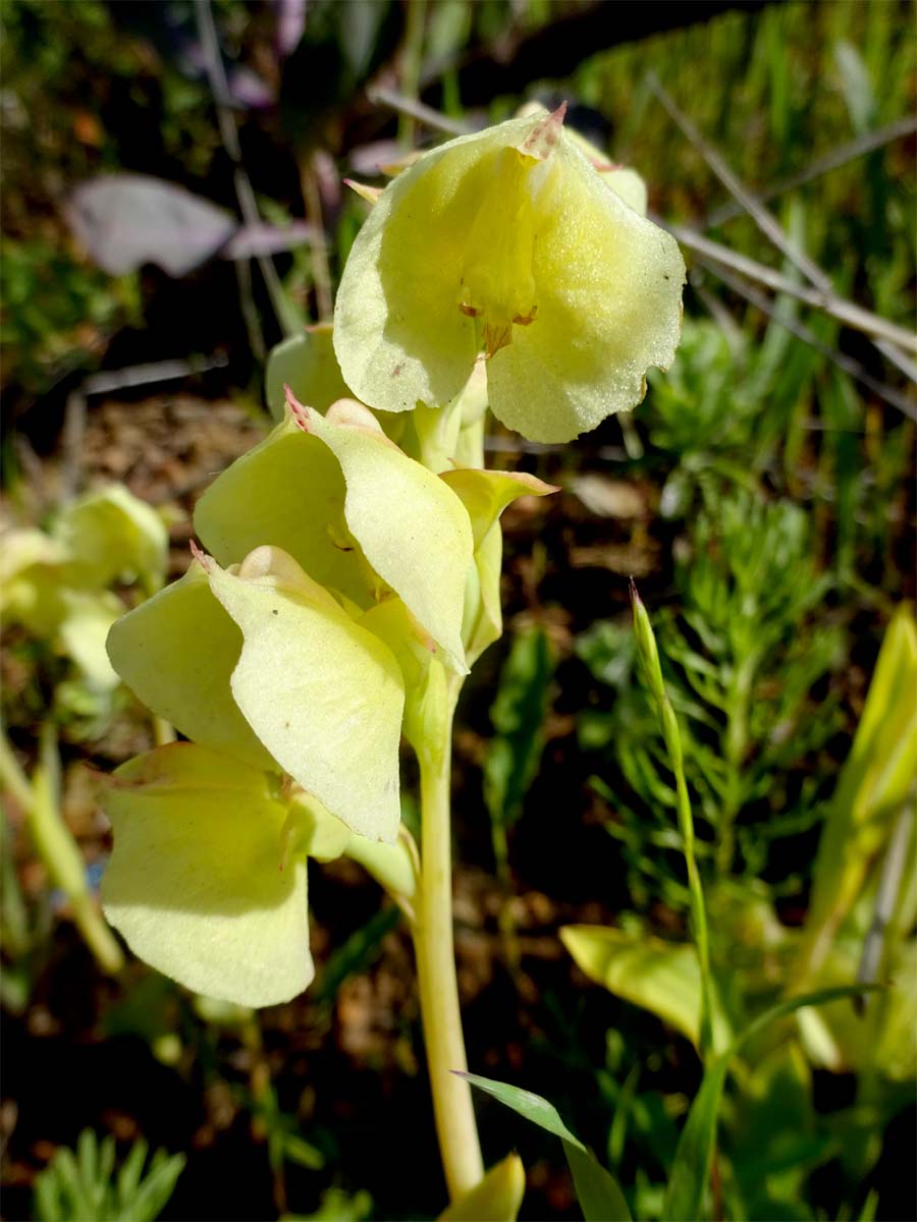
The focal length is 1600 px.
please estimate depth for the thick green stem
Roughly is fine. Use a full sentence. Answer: The camera is separated from the thick green stem by 143 mm.
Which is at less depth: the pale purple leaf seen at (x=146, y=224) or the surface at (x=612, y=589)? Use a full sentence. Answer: From the camera's viewpoint, the closer of the pale purple leaf seen at (x=146, y=224) and the surface at (x=612, y=589) is the surface at (x=612, y=589).
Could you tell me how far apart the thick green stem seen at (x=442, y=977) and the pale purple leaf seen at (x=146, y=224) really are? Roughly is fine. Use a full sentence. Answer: The thick green stem seen at (x=442, y=977) and the pale purple leaf seen at (x=146, y=224) are 206 mm apart.
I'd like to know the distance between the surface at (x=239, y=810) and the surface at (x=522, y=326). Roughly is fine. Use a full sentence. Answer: Between the surface at (x=239, y=810) and the surface at (x=522, y=326), the distance is 48 mm.
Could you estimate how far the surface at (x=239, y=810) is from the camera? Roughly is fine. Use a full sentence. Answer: The distance from the camera to the surface at (x=239, y=810) is 137 mm.
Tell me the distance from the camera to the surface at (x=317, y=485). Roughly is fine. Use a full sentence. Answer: The distance from the camera to the surface at (x=317, y=485) comes out to 138 mm.
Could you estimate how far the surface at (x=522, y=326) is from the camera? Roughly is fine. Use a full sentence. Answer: The z-distance from the camera to the surface at (x=522, y=326) is 135 mm.
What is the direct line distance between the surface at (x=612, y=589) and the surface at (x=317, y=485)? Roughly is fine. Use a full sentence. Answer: The 3D distance between the surface at (x=612, y=589) and the surface at (x=317, y=485) comes to 115 mm.
